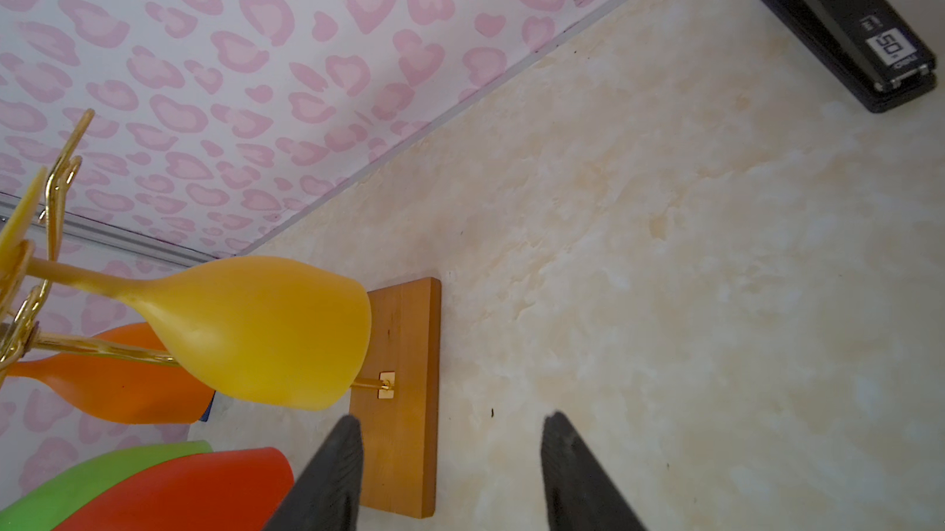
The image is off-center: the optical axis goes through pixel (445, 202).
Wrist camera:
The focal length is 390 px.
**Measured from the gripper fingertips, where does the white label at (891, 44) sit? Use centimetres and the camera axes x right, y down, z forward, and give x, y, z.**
(27.4, -14.7, 14.8)

